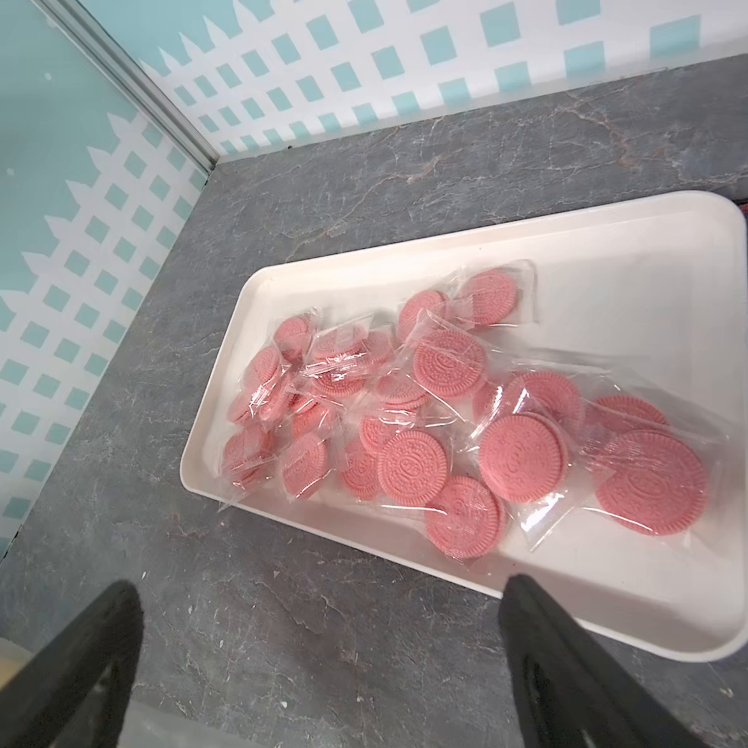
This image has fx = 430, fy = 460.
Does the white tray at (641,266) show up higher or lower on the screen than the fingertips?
higher
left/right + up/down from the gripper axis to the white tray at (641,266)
right 20.0 cm, up 2.3 cm
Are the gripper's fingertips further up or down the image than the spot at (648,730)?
up
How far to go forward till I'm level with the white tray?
about 20.2 cm
